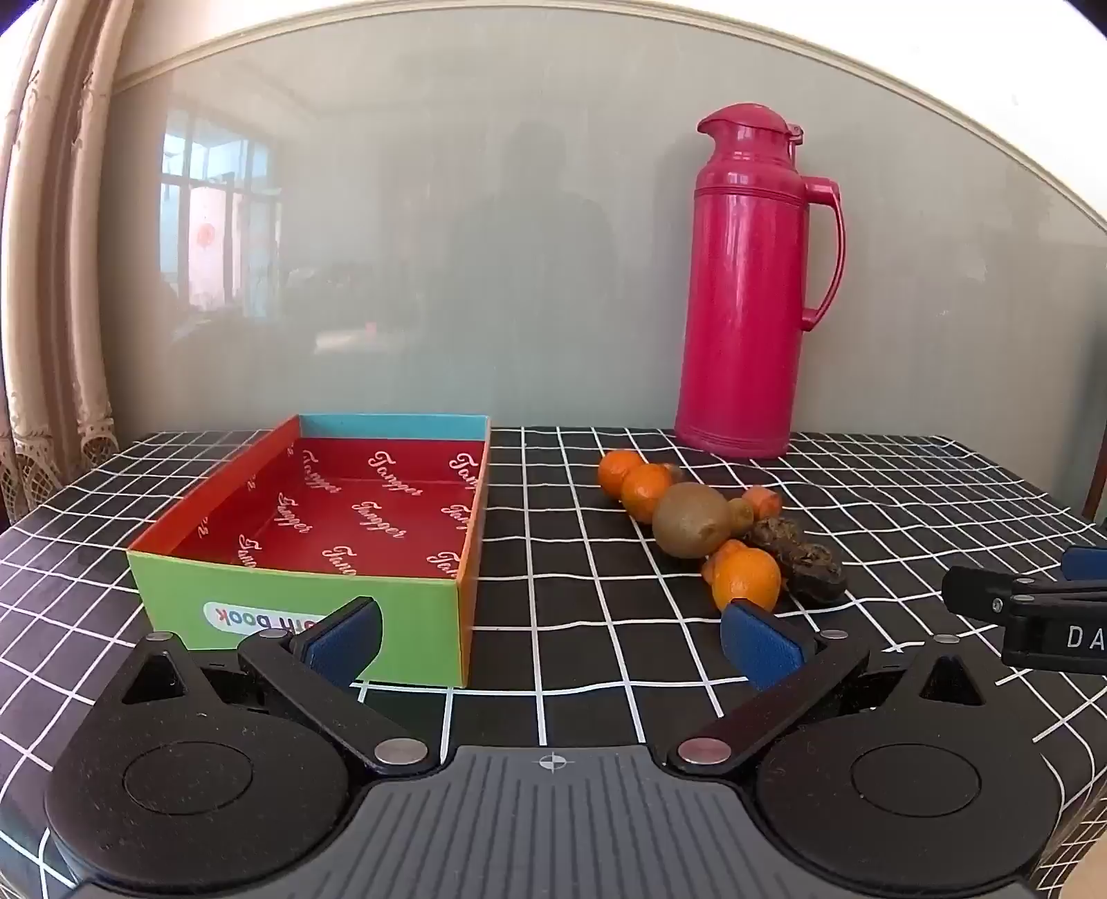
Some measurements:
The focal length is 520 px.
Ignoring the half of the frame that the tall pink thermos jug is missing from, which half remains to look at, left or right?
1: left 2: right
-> 2
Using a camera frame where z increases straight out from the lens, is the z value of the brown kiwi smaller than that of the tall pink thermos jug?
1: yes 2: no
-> 1
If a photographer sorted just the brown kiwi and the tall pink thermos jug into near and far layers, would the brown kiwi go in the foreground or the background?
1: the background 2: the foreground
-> 2
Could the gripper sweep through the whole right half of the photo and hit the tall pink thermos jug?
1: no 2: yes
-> 2
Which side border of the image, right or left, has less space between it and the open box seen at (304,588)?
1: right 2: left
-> 2
